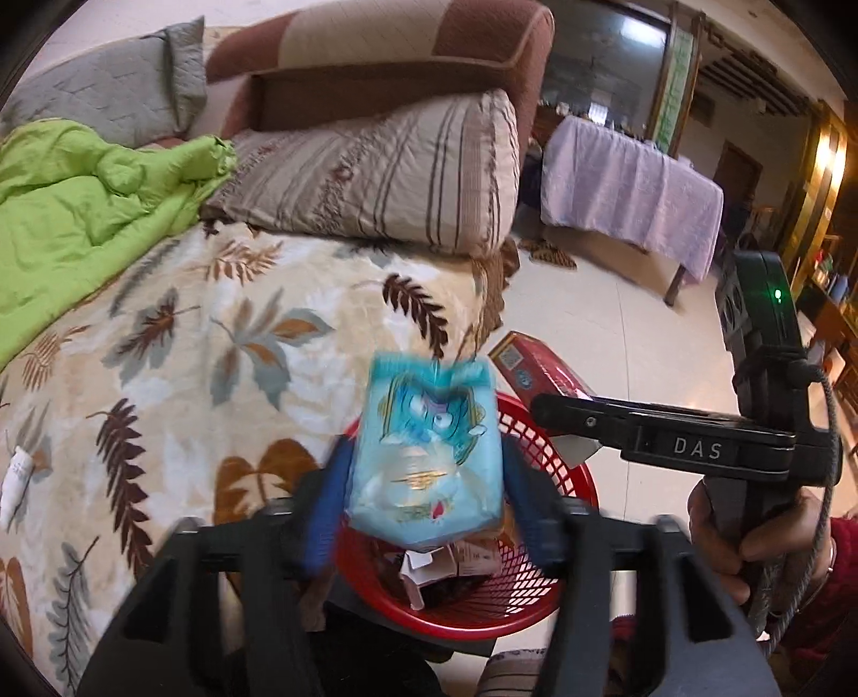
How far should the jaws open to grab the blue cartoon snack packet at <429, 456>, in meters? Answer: 0.048 meters
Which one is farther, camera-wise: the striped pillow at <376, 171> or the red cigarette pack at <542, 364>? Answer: The striped pillow
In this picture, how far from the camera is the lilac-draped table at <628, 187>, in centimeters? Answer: 126.9 centimeters
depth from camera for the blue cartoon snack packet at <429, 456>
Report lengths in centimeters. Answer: 10.1 centimeters
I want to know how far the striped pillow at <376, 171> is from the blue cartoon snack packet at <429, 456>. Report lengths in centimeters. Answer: 48.5 centimeters
